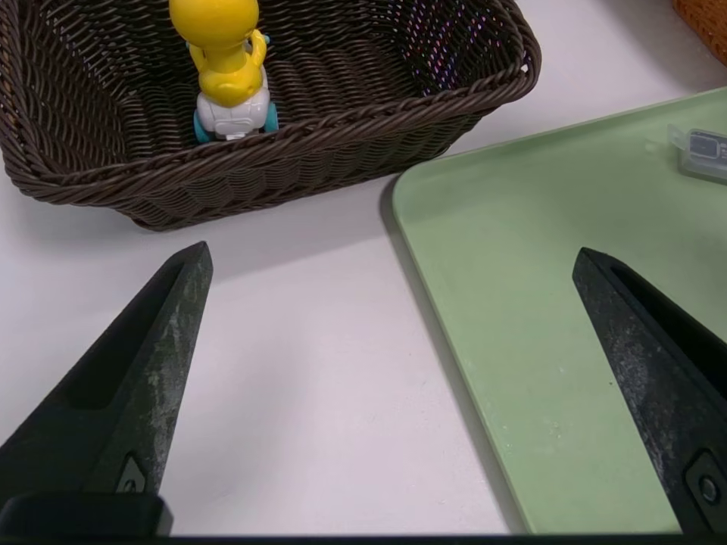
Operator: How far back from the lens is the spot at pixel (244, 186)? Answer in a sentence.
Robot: The camera is separated from the spot at pixel (244, 186) by 303 millimeters.
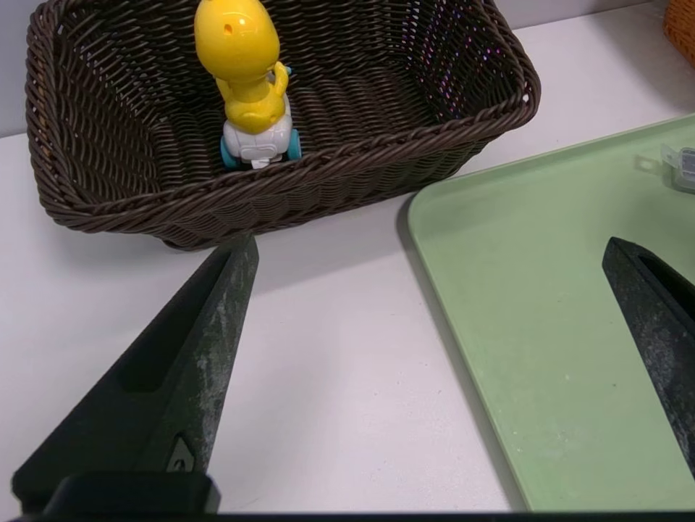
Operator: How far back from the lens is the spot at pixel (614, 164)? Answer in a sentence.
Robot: The camera is separated from the spot at pixel (614, 164) by 366 millimeters.
